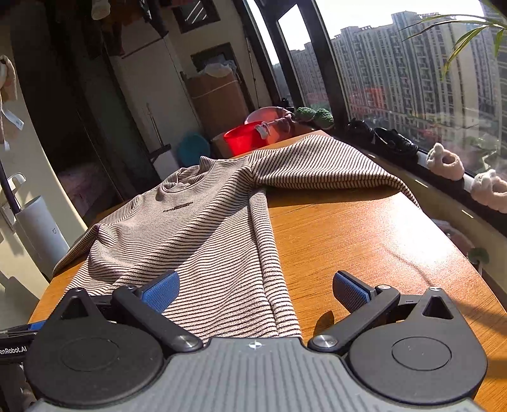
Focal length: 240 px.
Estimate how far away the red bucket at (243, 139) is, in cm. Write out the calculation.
True size ~ 25.3 cm
Edges: (227, 144), (259, 133)
Size in the image = sqrt((259 - 227)**2 + (144 - 133)**2) = 34 px
Depth = focal length * true size / size in the image = 240 * 25.3 / 34 = 178.6 cm
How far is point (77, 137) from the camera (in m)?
1.481
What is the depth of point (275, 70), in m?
2.157
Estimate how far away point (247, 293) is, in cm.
17.1
